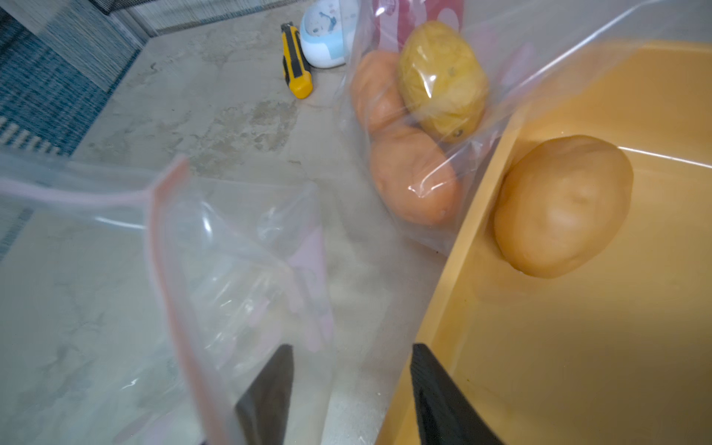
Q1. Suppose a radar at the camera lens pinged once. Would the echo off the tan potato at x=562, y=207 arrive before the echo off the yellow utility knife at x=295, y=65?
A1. yes

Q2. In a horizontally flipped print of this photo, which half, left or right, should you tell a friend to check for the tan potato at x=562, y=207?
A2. left

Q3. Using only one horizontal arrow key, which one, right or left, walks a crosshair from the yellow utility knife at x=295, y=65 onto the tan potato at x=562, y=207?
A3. right

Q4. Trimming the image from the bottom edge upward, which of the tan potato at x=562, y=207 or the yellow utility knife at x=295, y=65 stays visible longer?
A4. the yellow utility knife

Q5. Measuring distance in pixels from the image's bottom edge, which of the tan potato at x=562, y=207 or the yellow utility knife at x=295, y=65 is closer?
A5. the tan potato

